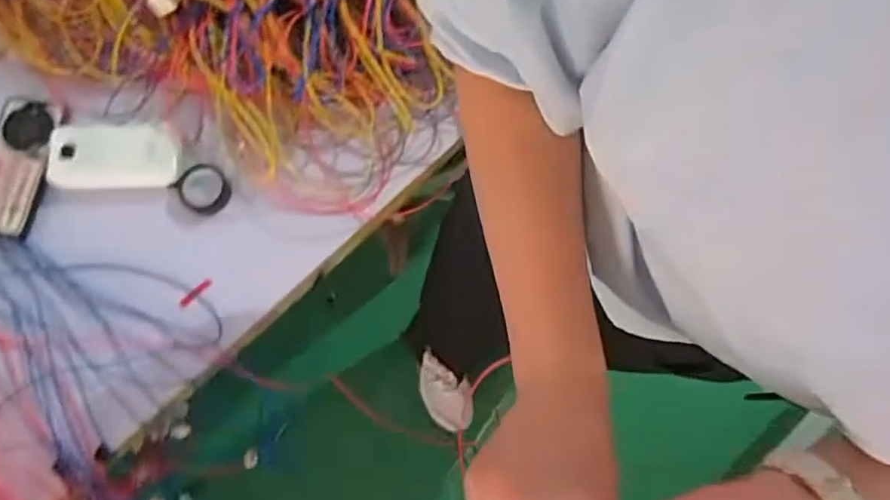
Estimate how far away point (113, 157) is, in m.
0.665
